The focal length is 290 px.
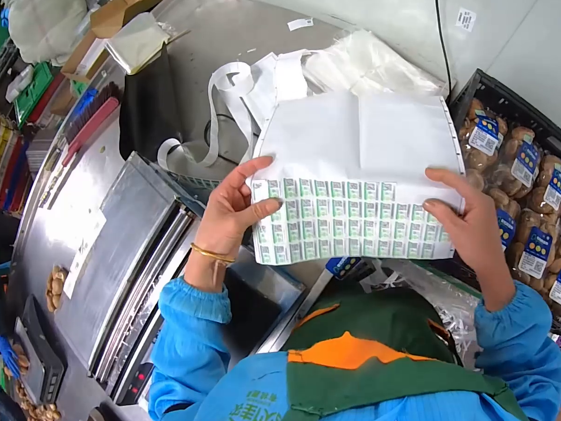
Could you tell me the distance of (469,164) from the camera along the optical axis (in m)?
0.46

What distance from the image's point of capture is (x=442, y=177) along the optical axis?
0.29 metres

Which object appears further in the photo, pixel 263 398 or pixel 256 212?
pixel 256 212

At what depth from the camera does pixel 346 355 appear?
9.01 inches

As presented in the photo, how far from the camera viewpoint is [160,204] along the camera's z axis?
0.50m

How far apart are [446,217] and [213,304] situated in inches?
12.06

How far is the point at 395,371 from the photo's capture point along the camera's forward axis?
19.9 cm

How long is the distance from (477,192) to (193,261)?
0.35 metres

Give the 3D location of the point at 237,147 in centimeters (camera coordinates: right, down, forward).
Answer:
(-10.7, -15.0, 67.1)

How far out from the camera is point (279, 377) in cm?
22.1

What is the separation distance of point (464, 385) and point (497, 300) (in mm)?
139

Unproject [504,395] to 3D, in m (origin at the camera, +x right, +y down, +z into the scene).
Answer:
(0.193, 0.170, 0.155)

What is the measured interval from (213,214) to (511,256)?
22.50 inches

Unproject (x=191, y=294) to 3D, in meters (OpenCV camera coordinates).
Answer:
(-0.115, 0.102, 0.336)

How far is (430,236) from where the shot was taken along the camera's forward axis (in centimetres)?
32.6

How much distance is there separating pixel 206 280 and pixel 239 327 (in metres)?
0.20

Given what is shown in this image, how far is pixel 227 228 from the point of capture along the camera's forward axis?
0.33 m

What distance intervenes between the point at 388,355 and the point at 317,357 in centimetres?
6.8

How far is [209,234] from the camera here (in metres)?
0.33
